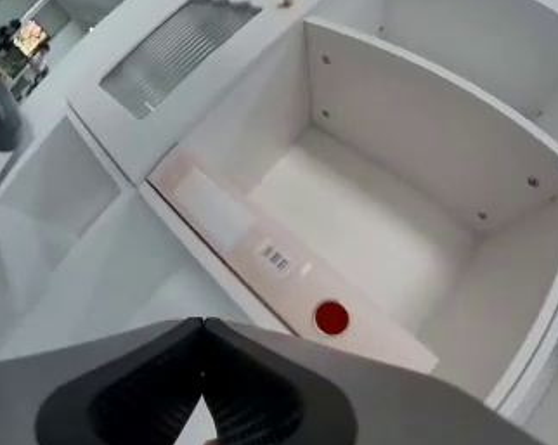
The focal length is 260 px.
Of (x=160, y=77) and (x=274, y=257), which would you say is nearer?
(x=274, y=257)

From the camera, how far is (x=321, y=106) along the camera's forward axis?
43.9cm

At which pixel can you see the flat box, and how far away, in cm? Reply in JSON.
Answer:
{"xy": [285, 274], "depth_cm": 20.9}

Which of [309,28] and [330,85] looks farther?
[330,85]

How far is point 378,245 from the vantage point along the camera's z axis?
0.435 metres

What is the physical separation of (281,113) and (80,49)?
3.890 feet

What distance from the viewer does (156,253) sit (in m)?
0.378

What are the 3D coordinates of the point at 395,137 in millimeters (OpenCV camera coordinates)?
(177, -121, 380)

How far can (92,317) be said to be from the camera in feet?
1.168

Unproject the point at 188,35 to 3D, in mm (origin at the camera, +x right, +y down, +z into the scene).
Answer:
(-122, -279, 316)

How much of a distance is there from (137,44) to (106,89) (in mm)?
98

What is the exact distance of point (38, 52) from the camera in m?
3.293

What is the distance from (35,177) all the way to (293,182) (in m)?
0.495

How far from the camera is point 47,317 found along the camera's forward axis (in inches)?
10.51

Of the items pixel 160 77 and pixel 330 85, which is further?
pixel 330 85

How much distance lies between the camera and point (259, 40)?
0.914 ft

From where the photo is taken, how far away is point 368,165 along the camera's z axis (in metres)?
0.471

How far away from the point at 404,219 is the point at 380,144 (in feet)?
0.418
